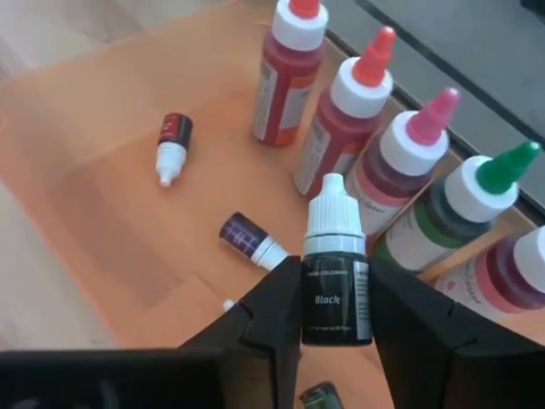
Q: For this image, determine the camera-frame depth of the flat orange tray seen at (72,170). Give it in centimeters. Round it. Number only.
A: 23
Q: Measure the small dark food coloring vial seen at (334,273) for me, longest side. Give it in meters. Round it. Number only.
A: 0.05
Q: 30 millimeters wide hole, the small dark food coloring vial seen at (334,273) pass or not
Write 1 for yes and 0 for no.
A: 1
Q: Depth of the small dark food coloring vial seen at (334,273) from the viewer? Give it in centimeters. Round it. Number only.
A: 10
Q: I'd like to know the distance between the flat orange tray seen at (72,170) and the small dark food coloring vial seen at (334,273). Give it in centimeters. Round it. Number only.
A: 20
